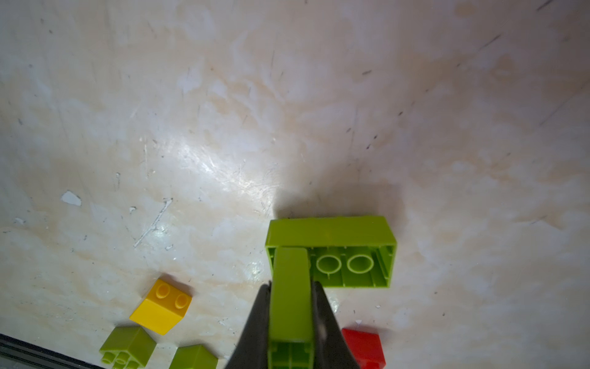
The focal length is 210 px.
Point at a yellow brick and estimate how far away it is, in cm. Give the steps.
Pixel: (160, 311)
Edges: (145, 299), (180, 319)
Size in the image = √((180 - 145)² + (319 - 299)²) = 40 px
Real size ≈ 3.0 cm
Depth = focal length × real size / size in the image = 210 × 3.0 / 40 = 15.8 cm
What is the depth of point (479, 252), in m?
0.13
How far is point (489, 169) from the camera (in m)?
0.10
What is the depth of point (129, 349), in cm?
19.0
